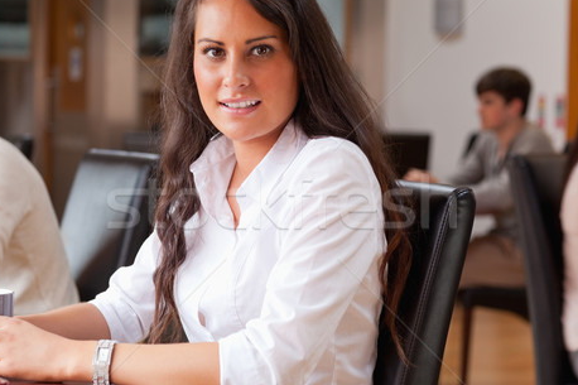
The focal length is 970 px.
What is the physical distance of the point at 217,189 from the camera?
138cm

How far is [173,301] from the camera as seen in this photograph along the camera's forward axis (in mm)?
1372

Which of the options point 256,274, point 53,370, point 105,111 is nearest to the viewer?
point 53,370

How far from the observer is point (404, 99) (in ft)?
22.1

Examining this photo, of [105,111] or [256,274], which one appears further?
[105,111]

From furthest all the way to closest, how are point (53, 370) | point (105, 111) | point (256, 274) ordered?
1. point (105, 111)
2. point (256, 274)
3. point (53, 370)

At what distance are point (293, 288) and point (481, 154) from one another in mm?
3394

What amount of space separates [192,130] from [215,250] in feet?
0.71

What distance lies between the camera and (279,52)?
1.29 meters

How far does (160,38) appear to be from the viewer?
6.68 metres

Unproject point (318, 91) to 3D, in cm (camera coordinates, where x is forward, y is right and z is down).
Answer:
(130, 4, -13)

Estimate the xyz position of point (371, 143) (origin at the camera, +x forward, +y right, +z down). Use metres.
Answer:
(1.28, 0.11, -0.06)

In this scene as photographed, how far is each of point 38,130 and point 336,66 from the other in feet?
18.4

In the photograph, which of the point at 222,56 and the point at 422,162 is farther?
the point at 422,162

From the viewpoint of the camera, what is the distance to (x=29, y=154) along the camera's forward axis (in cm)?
271

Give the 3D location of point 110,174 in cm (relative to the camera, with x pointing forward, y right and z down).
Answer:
(199, -36, -4)

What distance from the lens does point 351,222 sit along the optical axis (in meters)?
1.17

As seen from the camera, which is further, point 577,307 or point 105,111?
point 105,111

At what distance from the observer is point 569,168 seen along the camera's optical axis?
2.32 metres

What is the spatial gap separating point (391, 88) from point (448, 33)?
69 centimetres

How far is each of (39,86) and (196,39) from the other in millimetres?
5513

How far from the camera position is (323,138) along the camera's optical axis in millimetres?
1253

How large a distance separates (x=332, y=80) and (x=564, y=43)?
14.3 feet
